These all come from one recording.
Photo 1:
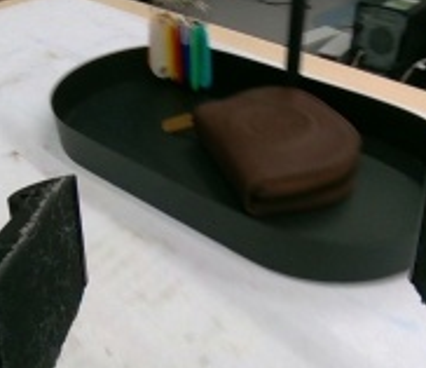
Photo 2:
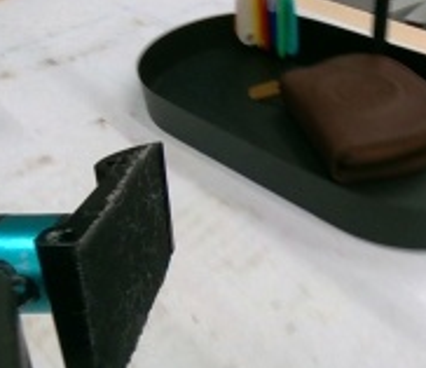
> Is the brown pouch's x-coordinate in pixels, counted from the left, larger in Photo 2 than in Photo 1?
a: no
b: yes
b
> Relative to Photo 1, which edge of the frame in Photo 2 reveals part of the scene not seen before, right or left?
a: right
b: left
b
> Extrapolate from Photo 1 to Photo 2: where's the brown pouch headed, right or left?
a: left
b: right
b
